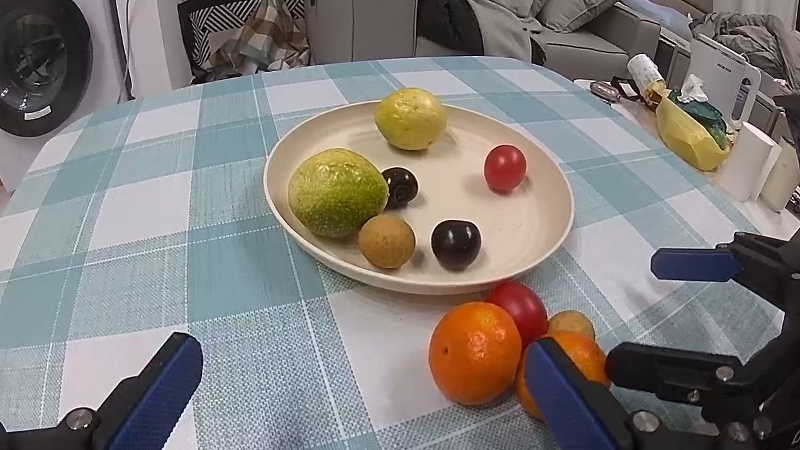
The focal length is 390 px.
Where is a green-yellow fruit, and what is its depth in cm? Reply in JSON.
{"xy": [337, 192], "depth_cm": 19.2}
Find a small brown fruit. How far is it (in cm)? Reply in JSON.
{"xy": [386, 241], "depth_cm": 18.8}
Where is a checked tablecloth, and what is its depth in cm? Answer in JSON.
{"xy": [222, 233], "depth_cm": 22.9}
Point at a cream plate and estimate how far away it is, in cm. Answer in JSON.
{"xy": [553, 214], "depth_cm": 22.4}
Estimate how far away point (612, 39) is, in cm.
125.9
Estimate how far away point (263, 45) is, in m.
1.348
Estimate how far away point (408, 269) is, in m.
0.205
